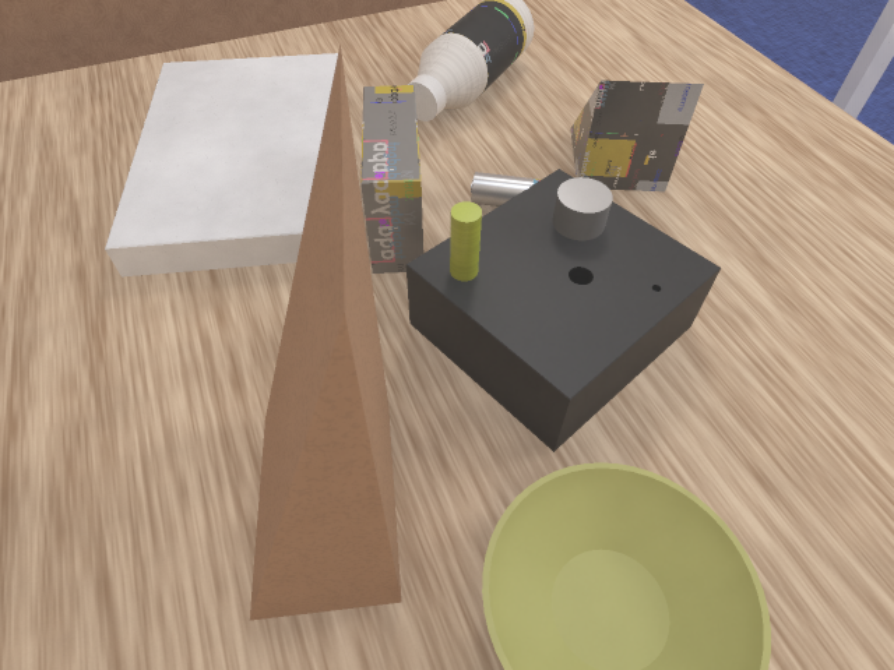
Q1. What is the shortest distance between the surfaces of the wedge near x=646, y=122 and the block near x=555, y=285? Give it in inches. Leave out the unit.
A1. 2.0

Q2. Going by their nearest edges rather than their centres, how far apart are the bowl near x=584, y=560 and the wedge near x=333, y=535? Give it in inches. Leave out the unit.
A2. 1.3

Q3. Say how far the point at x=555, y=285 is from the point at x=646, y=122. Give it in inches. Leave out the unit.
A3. 6.1

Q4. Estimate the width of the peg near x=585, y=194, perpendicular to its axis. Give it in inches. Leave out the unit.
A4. 1.1

